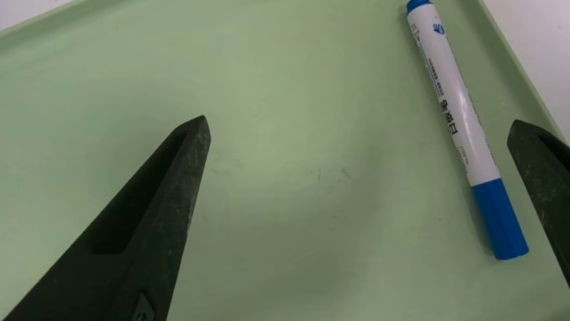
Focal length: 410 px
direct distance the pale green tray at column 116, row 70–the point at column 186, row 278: 0.12 m
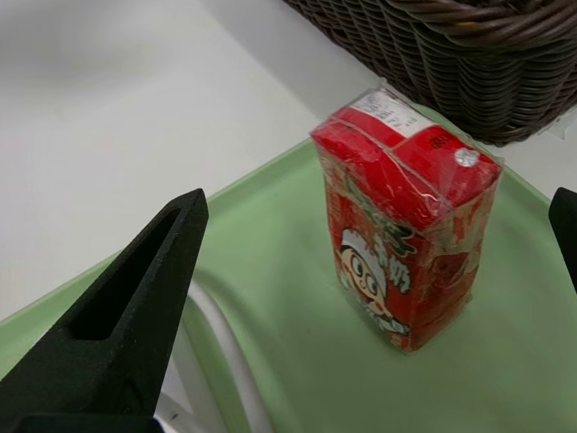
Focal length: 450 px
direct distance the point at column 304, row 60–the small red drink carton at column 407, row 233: 0.21 m
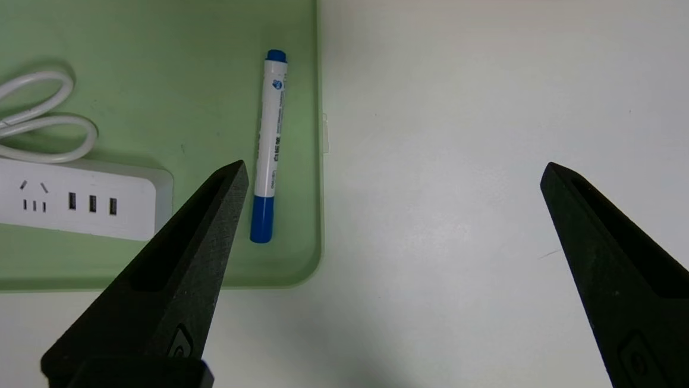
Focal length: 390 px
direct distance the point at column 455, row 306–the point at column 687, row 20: 0.29 m
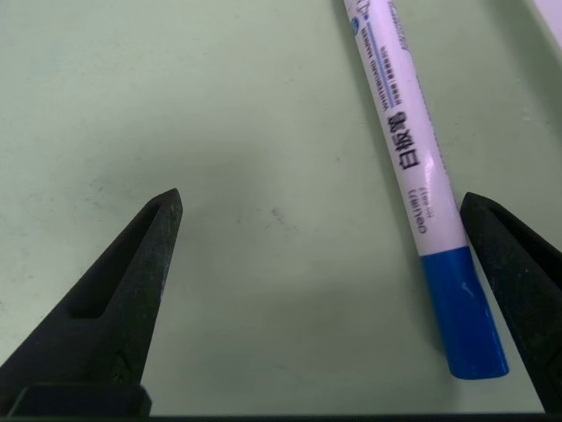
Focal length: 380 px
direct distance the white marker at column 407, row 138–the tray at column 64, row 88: 0.14 m
